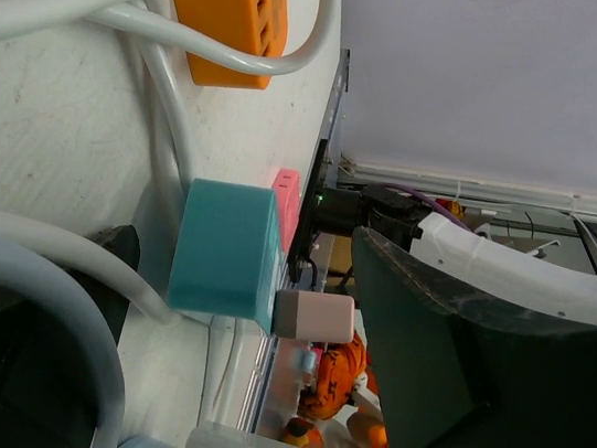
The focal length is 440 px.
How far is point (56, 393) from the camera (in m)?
0.093
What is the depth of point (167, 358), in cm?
20.8
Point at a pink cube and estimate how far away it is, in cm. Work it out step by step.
Pixel: (312, 317)
Edges: (311, 341), (316, 292)
Size in the image = sqrt((316 - 311)**2 + (341 - 292)**2) = 49 px
Actual size ~ 2.6 cm
Depth = focal length * actual size / size in the image = 440 * 2.6 / 49 = 23.3 cm
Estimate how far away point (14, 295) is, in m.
0.083
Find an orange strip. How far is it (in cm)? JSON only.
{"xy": [227, 1], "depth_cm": 15.7}
